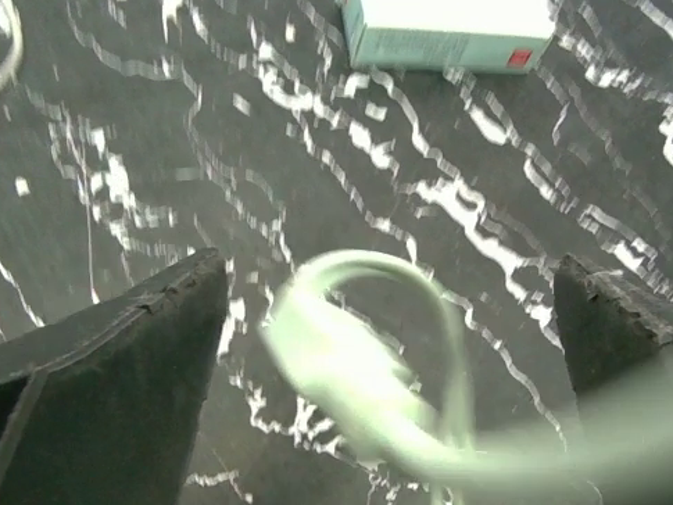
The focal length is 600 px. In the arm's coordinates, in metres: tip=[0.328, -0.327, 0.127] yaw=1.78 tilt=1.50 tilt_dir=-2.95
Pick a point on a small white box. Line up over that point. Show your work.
Small white box: pixel (440, 11)
Where the gripper would land: (317, 395)
Error right in the image ~ 0.045 m
Error up in the image ~ 0.199 m
Image right, in the arm's axes = (cos(yaw), sin(yaw)) = (cos(1.78), sin(1.78)) = (-0.208, 0.978)
Image up, in the arm's axes = (-sin(yaw), cos(yaw)) = (-0.978, -0.208)
Move = error right * image right + error up * image up = 0.045 * (-0.208, 0.978) + 0.199 * (-0.978, -0.208) = (-0.204, 0.003) m
Target = tip + move = (0.328, -0.327) + (-0.204, 0.003) = (0.124, -0.324) m
Distance to move = sqrt((-0.204)**2 + 0.003**2) = 0.204 m
Already lined up (within 0.02 m)? 0.204 >= 0.02, so no
